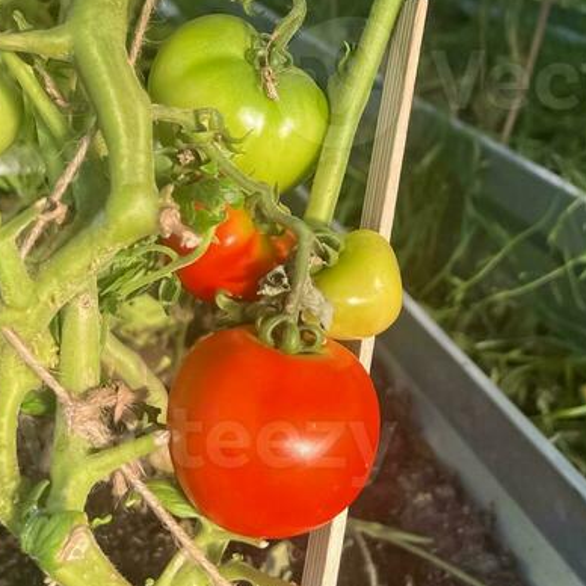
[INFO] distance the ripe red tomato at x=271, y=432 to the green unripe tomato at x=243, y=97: 4.8 inches
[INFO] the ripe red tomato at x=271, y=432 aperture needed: 3.0 inches
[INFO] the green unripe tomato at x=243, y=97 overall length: 2.8 inches
